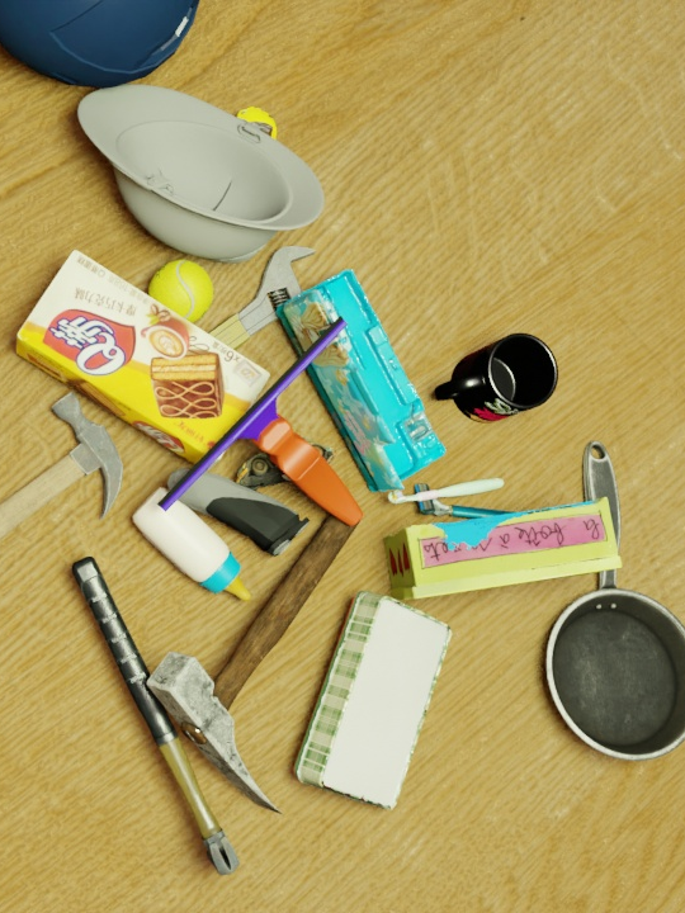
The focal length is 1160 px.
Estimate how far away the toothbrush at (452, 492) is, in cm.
126.3
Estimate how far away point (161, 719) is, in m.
1.11
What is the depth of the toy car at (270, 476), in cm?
121.5
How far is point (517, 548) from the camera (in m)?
1.18
